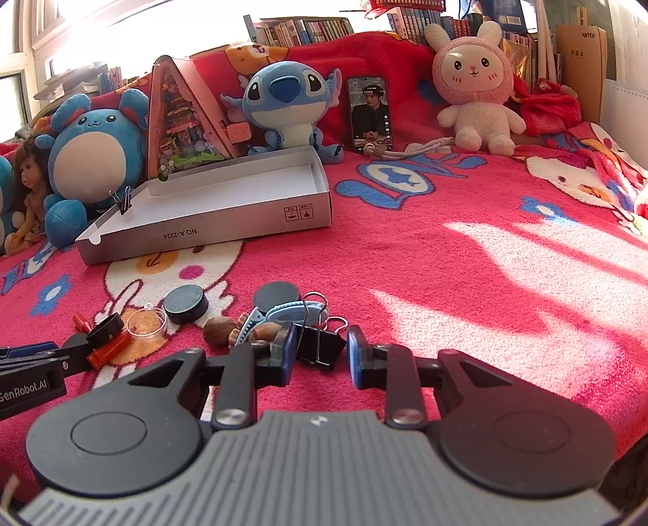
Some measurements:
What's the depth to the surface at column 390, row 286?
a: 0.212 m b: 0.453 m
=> a
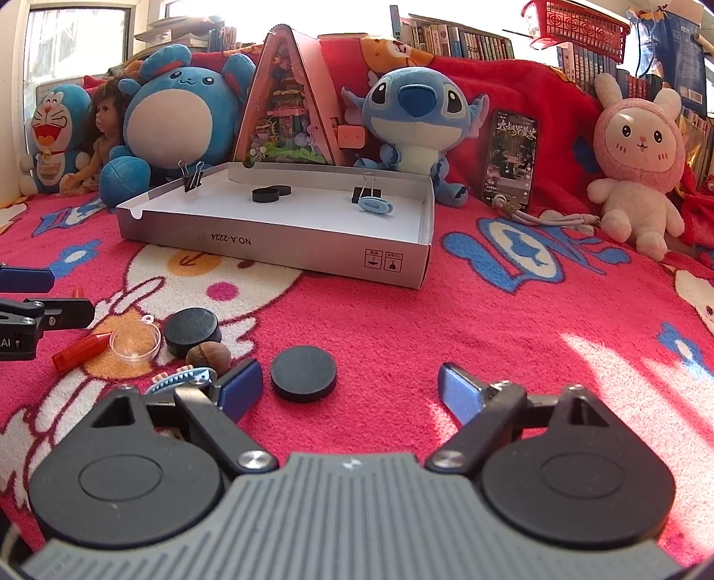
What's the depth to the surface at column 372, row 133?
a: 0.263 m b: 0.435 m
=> b
